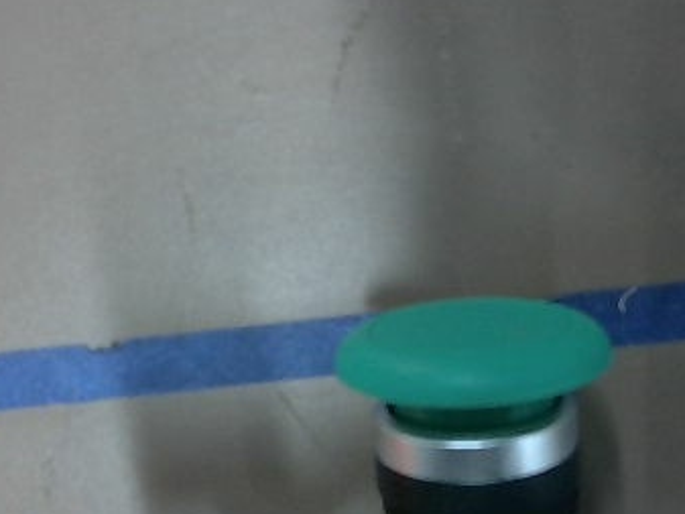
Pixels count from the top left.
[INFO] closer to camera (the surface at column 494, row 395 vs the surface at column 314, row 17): the surface at column 494, row 395
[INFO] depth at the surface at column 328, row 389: 16.1 cm
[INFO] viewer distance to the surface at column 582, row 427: 15.8 cm
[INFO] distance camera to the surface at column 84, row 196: 16.1 cm
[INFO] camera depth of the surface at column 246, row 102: 15.7 cm
